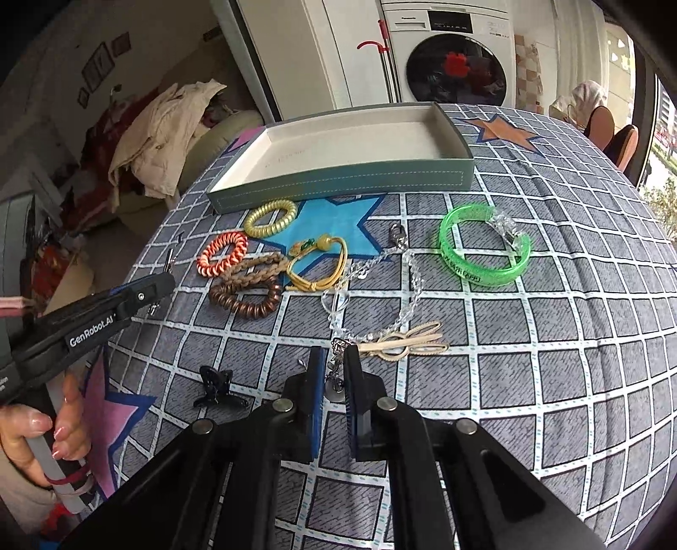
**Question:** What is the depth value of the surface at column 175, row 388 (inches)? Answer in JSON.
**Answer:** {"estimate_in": 6.6}

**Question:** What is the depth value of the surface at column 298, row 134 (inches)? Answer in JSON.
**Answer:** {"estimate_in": 15.3}

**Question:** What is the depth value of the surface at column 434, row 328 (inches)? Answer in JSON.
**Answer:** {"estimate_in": 5.9}

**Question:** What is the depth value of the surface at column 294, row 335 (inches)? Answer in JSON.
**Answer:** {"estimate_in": 6.8}

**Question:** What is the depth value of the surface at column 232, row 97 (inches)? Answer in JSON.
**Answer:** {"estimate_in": 38.6}

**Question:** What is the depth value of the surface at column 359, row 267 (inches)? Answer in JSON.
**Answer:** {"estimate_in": 7.6}

